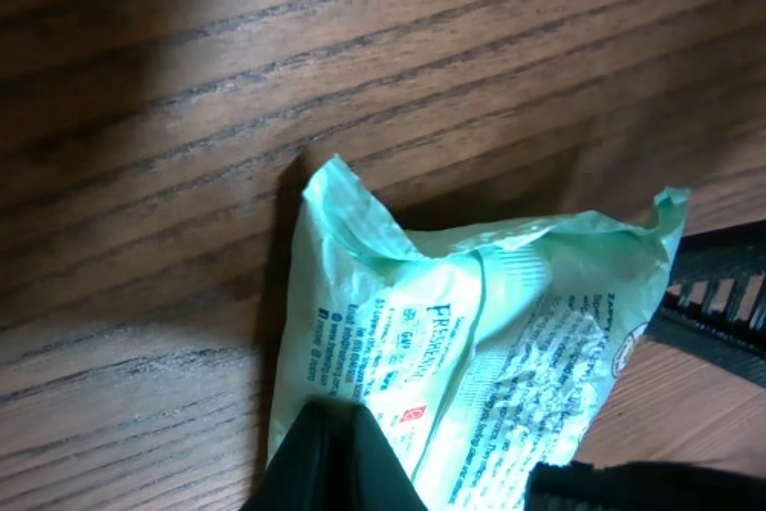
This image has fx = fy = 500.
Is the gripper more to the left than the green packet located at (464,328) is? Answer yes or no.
yes
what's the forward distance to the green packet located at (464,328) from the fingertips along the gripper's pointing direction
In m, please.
Still 0.007m.
